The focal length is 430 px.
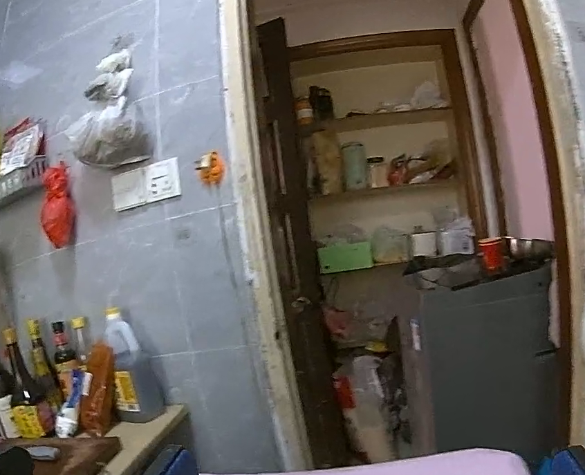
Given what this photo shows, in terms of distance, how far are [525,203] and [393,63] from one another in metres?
1.12

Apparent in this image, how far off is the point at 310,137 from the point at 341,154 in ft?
0.61

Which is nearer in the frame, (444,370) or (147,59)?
(147,59)

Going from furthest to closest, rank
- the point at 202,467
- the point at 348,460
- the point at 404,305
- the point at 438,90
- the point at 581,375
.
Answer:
the point at 438,90 → the point at 348,460 → the point at 404,305 → the point at 202,467 → the point at 581,375

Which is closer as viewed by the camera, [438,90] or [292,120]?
[292,120]

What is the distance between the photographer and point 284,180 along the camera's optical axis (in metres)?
1.70

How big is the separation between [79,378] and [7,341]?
198mm

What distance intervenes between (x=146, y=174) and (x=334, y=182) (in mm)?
1341

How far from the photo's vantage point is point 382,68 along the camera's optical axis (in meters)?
2.17

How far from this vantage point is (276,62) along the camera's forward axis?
5.617 feet

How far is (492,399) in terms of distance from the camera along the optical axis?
113.4 centimetres

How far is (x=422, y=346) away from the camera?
1195 millimetres

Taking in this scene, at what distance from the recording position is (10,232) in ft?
3.30

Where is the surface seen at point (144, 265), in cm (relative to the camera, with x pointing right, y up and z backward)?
(-33.5, -5.1, -92.5)

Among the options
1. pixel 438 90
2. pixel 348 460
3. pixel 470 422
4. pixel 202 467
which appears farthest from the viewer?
pixel 438 90

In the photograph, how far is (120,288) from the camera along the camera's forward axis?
937mm

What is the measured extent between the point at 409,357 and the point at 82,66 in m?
1.42

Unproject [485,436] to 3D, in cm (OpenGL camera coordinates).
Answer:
(60.4, -61.8, -113.6)

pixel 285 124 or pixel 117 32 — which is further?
pixel 285 124

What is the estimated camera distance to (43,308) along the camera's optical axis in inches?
38.71

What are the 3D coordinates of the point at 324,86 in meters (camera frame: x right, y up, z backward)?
(0.144, 0.824, -2.217)

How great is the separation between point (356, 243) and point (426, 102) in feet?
2.69

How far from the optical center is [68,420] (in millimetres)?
789
